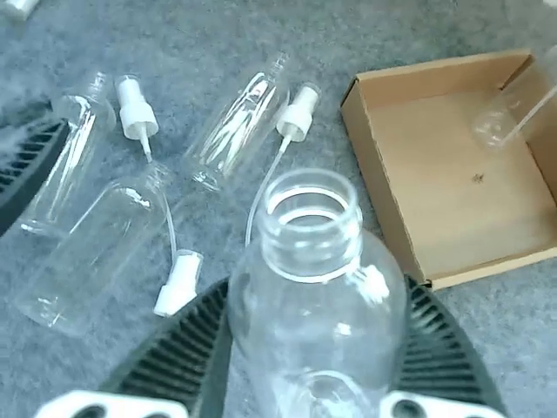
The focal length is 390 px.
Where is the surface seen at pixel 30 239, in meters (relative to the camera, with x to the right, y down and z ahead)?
(-0.164, 0.019, 0.250)

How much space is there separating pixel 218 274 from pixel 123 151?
11.0 centimetres

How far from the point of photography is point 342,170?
11.65 inches

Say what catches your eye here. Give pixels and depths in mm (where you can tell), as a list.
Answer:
- clear bottle (309, 219)
- cardboard box (434, 182): 301 mm

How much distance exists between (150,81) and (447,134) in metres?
0.236

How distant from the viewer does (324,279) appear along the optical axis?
0.096 metres

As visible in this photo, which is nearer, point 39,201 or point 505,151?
point 39,201

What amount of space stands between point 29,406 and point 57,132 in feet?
0.547

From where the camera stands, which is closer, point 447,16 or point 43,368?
point 43,368

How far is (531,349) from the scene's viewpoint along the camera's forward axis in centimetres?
27.0

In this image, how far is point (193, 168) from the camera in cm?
28.0

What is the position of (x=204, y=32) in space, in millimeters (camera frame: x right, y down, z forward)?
(-68, -143, 318)

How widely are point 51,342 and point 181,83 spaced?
0.197 metres

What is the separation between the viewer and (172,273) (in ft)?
0.802

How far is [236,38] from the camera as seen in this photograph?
32.0 centimetres

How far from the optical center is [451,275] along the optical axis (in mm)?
239

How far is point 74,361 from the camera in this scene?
232 mm

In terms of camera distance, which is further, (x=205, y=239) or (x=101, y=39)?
(x=101, y=39)
